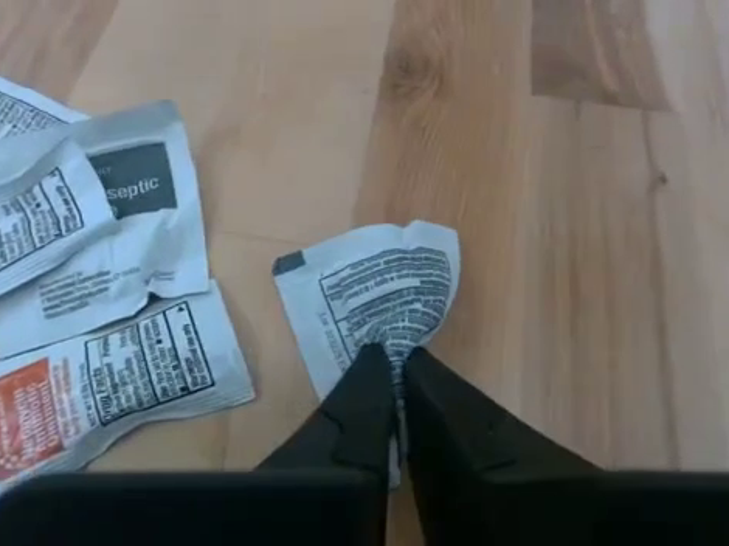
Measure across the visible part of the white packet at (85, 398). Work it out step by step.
Real span ~ 2.4 cm
Endpoints: (62, 341), (106, 447)
Apparent span = sqrt((106 - 62)**2 + (447 - 341)**2) = 115 px
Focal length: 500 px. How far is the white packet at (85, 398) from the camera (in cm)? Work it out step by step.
Depth = focal length * real span / apparent span = 500 * 2.4 / 115 = 10.4 cm
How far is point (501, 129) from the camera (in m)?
0.129
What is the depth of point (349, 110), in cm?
13.1
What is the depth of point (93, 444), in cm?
9.9
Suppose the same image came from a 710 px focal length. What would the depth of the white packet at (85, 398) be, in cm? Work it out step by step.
Depth = focal length * real span / apparent span = 710 * 2.4 / 115 = 14.8 cm
